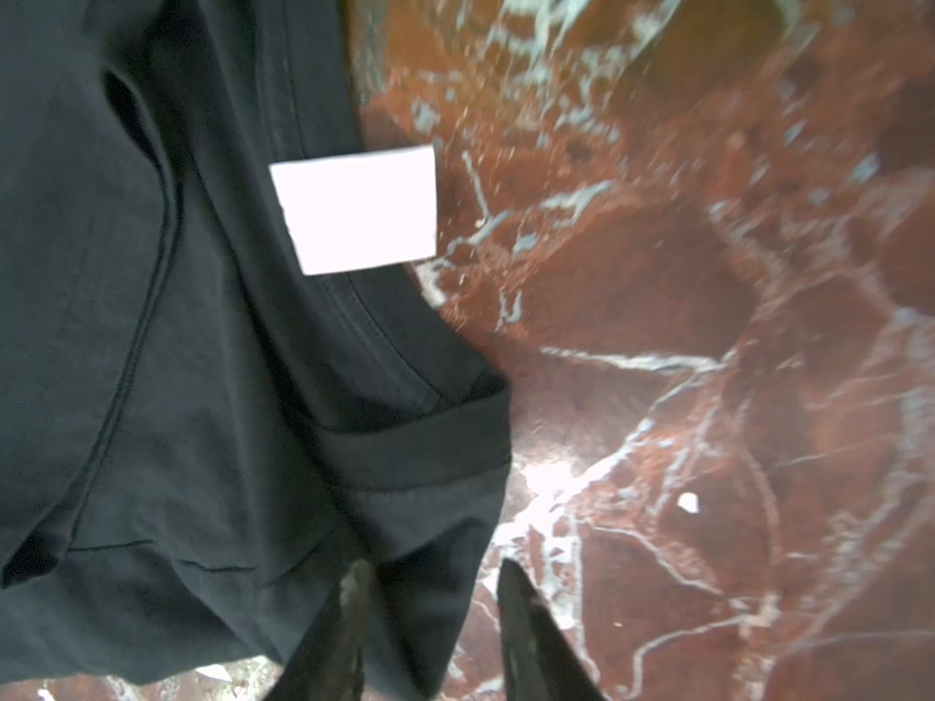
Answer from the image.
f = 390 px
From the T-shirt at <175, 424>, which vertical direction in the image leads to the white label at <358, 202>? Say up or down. up
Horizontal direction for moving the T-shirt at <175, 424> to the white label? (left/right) right
